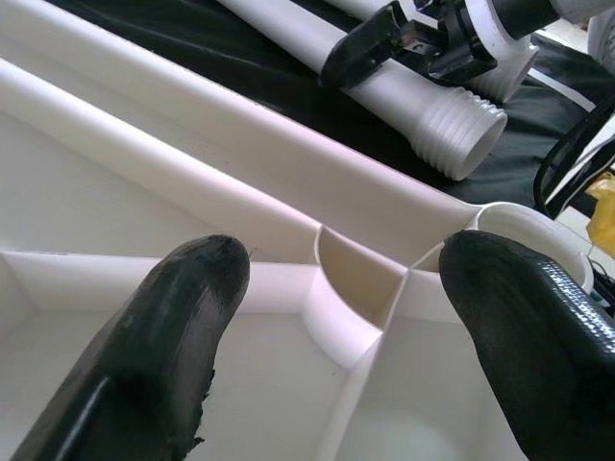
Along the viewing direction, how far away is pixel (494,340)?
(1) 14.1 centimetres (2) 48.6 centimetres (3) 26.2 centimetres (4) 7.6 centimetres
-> (4)
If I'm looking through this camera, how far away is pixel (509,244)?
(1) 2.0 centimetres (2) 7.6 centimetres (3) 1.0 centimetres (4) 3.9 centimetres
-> (2)
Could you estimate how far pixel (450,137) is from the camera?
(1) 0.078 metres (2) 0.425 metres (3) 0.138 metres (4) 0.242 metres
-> (4)
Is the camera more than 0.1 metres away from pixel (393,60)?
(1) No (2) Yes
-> (2)
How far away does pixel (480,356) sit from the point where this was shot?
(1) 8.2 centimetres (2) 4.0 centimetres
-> (1)
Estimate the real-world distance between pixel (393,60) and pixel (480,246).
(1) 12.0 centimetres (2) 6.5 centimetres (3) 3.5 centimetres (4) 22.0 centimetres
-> (4)
